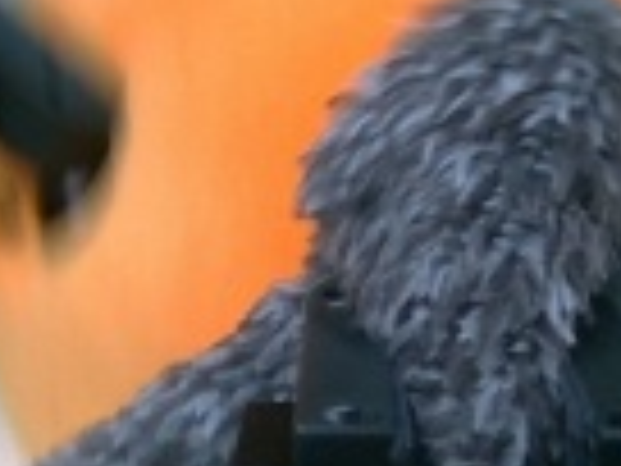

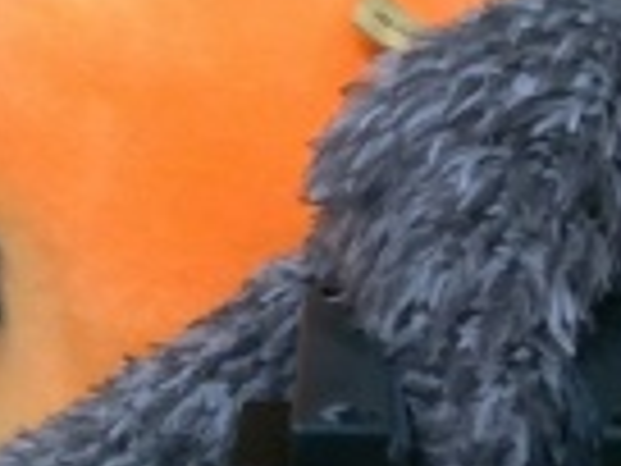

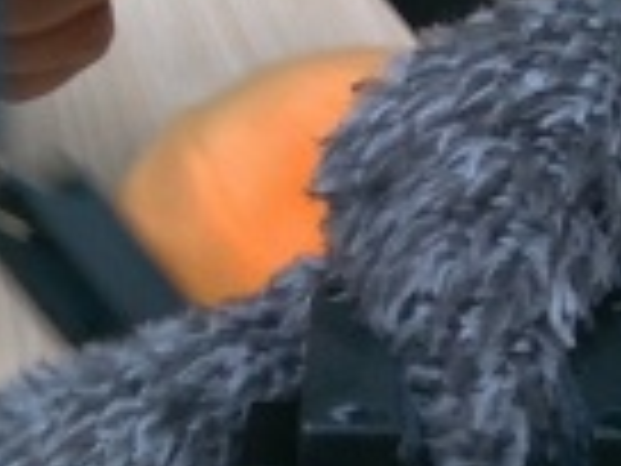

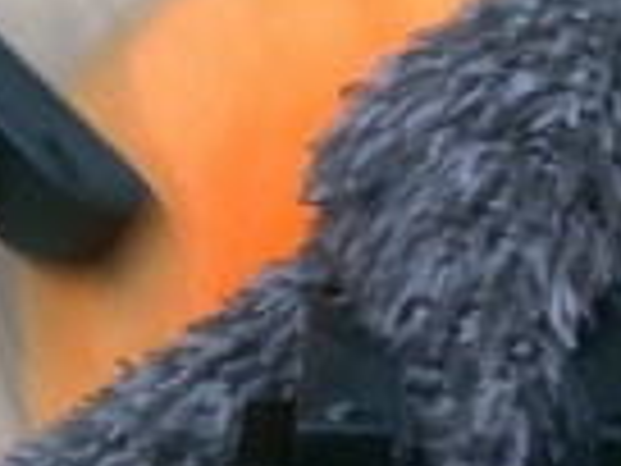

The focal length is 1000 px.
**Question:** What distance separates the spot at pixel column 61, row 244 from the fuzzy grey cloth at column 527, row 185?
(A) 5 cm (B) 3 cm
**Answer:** A

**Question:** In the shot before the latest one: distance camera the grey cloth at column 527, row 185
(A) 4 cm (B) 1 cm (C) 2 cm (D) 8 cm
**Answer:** D

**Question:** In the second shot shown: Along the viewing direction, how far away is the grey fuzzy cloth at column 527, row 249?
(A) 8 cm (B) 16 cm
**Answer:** A

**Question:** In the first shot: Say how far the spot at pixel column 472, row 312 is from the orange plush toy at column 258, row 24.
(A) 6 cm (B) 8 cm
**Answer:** A

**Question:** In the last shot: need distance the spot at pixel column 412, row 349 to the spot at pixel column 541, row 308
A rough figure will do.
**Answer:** 1 cm

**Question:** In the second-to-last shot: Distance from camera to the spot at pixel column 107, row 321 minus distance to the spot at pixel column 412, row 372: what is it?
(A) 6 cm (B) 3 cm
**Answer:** A

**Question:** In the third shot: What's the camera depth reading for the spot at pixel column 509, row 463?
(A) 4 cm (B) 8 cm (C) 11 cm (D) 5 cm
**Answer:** B

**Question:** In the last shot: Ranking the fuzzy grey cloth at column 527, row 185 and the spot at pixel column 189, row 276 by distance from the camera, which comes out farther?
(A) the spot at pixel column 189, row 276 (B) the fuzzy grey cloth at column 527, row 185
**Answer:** A

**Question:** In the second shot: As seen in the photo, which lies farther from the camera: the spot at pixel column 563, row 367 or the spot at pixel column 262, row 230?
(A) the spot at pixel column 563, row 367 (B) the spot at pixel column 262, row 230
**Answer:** B

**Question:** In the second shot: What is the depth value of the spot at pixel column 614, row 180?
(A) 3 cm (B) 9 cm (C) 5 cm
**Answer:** B

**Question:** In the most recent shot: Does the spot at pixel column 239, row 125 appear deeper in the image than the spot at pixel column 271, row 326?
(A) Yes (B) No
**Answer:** A

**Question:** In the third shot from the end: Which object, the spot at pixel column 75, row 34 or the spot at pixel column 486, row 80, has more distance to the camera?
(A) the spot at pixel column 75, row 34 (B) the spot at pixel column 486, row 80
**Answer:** A

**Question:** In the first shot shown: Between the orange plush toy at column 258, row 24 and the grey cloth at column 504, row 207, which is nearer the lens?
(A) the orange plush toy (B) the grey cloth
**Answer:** B

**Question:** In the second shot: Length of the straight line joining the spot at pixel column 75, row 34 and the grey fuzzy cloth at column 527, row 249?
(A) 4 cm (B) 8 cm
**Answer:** B

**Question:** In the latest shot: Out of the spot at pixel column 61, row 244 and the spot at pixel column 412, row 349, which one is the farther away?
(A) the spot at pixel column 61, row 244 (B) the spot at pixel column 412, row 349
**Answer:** A

